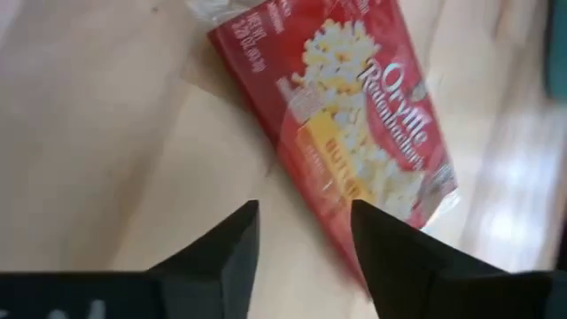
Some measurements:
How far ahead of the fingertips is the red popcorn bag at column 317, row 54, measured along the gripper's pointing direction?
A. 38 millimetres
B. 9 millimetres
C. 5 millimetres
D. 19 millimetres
A

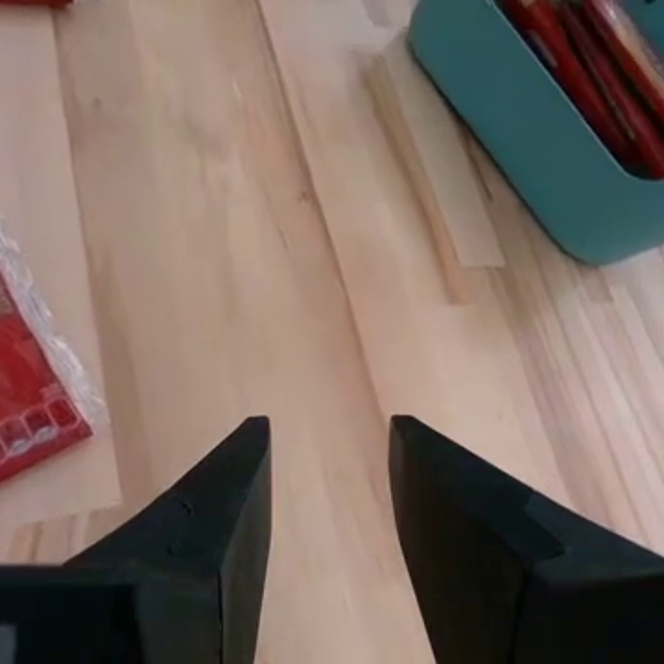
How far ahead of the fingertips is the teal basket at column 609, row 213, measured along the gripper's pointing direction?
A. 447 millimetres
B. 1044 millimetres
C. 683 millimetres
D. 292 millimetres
D

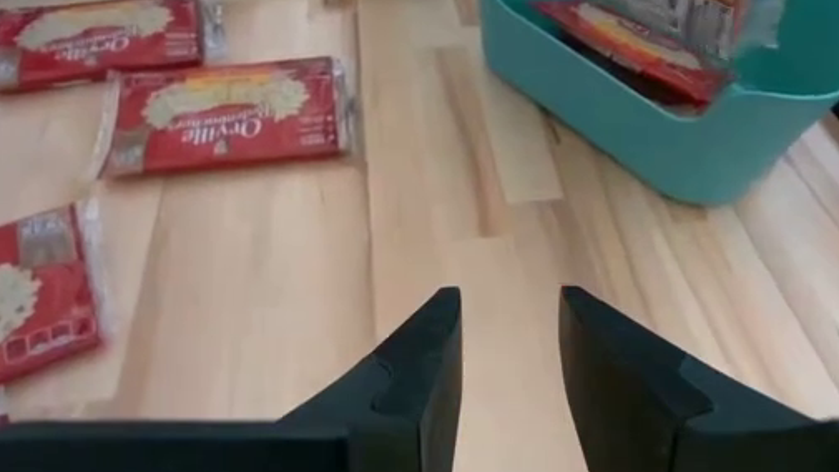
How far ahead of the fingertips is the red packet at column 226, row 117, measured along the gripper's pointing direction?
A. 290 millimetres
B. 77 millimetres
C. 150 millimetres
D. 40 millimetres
A

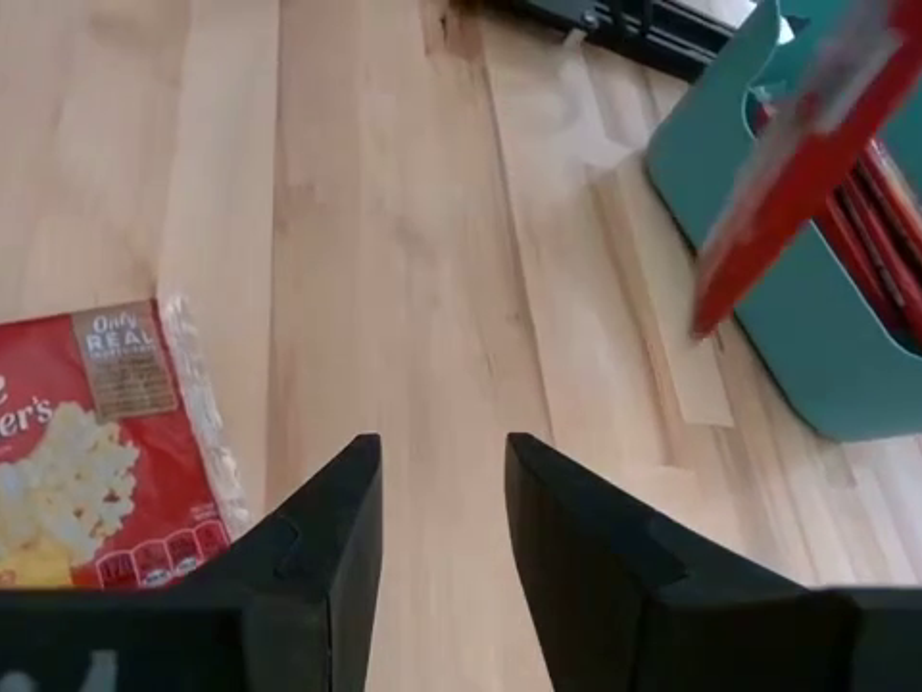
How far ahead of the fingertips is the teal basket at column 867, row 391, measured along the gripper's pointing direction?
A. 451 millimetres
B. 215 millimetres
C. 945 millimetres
B

